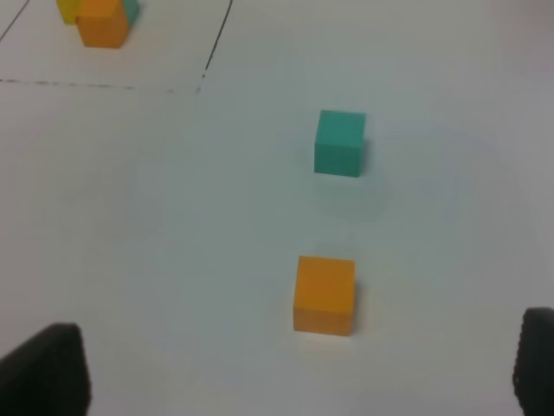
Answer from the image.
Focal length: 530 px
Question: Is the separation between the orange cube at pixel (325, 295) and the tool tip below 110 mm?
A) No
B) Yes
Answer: A

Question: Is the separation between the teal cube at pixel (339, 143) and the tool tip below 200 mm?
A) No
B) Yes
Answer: A

